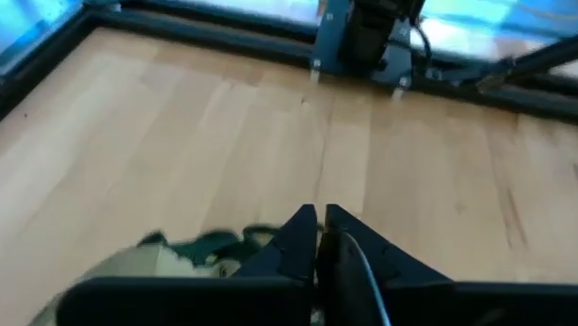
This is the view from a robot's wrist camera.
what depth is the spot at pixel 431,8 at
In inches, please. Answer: 20.5 in.
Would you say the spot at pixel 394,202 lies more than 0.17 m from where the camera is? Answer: Yes.
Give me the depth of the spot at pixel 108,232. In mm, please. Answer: 261 mm.
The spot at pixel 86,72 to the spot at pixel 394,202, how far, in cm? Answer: 38.5 cm.
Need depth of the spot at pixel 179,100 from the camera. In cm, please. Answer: 35.2 cm.
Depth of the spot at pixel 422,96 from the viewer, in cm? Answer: 39.2 cm.
